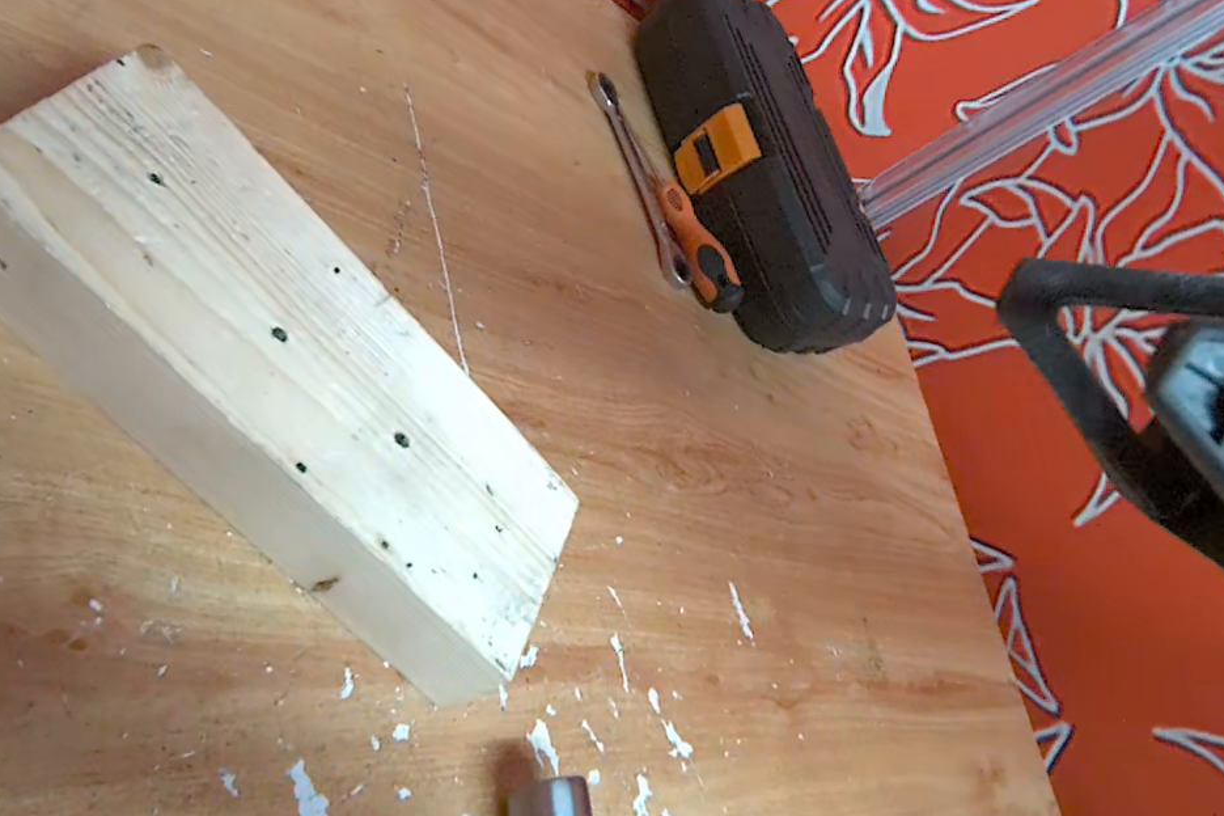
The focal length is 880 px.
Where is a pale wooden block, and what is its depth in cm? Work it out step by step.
Pixel: (111, 218)
Edge pixels: (10, 121), (537, 613)
Size in pixels = sqrt((537 - 10)**2 + (613 - 121)**2) = 721 px
True size ~ 19.8 cm
Depth = focal length * true size / size in pixels = 880 * 19.8 / 721 = 24.2 cm
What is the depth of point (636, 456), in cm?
43.9
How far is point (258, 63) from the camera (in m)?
0.352
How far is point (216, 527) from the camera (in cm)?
26.6
